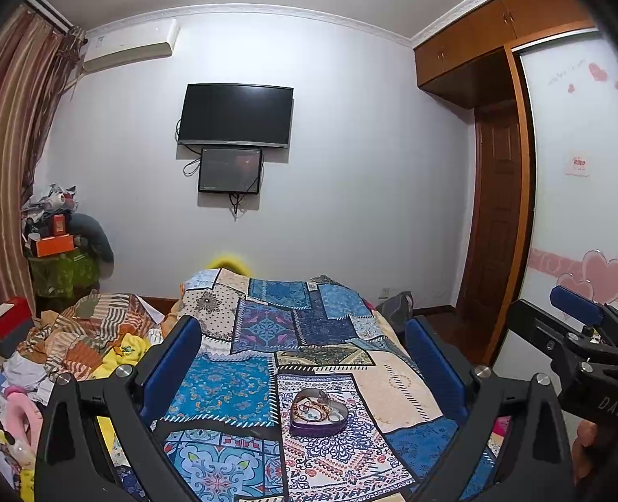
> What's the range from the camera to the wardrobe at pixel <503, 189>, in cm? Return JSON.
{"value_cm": 154.2}
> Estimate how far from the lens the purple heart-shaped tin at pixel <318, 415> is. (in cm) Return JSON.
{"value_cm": 35.5}
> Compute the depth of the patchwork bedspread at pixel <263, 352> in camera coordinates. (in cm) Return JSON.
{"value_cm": 63.0}
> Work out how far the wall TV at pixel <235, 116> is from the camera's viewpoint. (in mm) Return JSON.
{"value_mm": 1362}
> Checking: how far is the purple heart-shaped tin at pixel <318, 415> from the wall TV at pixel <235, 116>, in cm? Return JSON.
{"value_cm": 158.3}
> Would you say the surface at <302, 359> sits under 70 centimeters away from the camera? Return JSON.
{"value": true}
